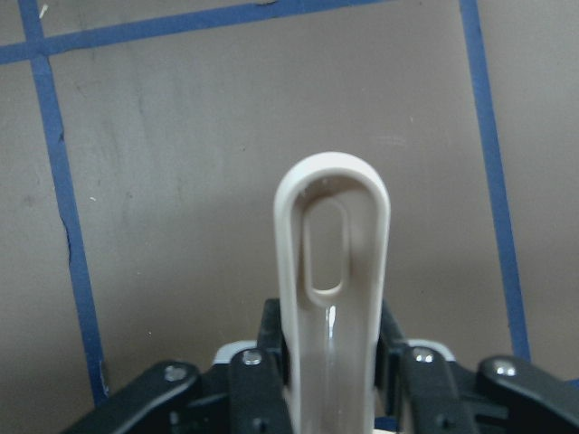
### For this image, determine the depth of the dustpan handle @ 331,271.
[A] 9.3 in
[B] 4.5 in
[C] 19.2 in
[A]

### dist pixel 201,280 to the dustpan handle @ 331,271?
[A] 0.6 in
[B] 2.9 in
[C] 1.3 in
[D] 0.3 in
[B]

### What's the depth of pixel 324,305 in this frame?
[A] 6.1 in
[B] 4.0 in
[A]

### Estimate the camera's range to pixel 514,294.
[A] 4.9 in
[B] 2.5 in
[C] 9.5 in
[D] 1.3 in
[C]

### How far from the camera would you say pixel 367,160 is?
[A] 17.4 in
[B] 32.5 in
[C] 5.0 in
[D] 9.3 in
[D]

### Estimate the real-world distance between pixel 324,305 and pixel 514,294.
[A] 3.0 in
[B] 5.6 in
[C] 1.6 in
[D] 0.9 in
[B]

### How far away does pixel 166,61 sit from the point where this was shot?
[A] 18.5 in
[B] 9.2 in
[B]

### What is the depth value of pixel 201,280?
[A] 17.5 in
[B] 4.9 in
[C] 9.3 in
[D] 33.0 in
[C]

